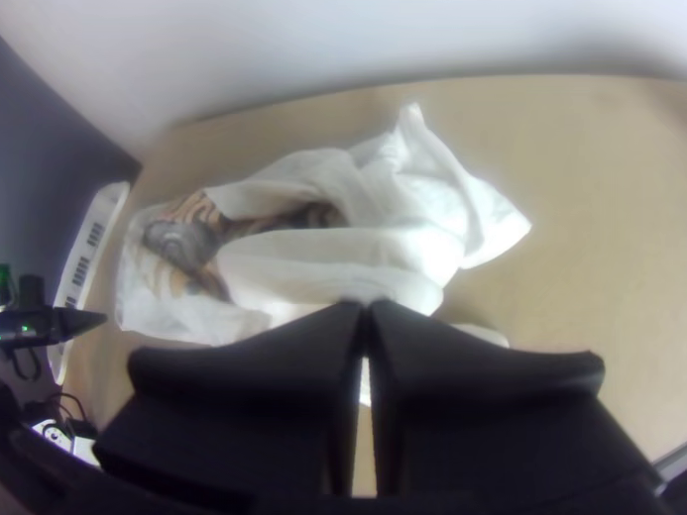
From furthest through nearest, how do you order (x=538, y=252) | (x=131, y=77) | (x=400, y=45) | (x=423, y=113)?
(x=131, y=77), (x=400, y=45), (x=423, y=113), (x=538, y=252)

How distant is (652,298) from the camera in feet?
0.577

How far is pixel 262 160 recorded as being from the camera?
463mm

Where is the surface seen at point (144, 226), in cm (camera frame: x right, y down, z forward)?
(-29.7, -3.7, 44.3)

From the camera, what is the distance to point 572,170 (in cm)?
24.5

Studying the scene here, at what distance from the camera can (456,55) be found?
0.439 m

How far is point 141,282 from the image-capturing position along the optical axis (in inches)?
17.08

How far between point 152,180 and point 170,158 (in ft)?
0.214

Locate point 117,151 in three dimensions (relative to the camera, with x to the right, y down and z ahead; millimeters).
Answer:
(-1175, -498, 1405)

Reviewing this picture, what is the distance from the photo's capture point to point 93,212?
3.015ft

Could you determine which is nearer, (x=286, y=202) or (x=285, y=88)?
(x=286, y=202)

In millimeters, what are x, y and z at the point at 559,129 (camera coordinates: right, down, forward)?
(209, -120, 264)

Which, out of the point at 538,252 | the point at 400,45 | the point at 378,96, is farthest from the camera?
the point at 400,45

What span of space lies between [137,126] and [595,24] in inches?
55.66

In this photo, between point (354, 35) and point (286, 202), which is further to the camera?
point (354, 35)

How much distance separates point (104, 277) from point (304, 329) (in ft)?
2.404

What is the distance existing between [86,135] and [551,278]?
6.067 feet

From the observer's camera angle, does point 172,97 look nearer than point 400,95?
No

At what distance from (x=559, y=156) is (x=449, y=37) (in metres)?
0.286

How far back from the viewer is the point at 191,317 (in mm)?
361

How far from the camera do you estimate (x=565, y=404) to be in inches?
1.48

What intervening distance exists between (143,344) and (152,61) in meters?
0.694

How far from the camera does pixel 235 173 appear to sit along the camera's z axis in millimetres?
484
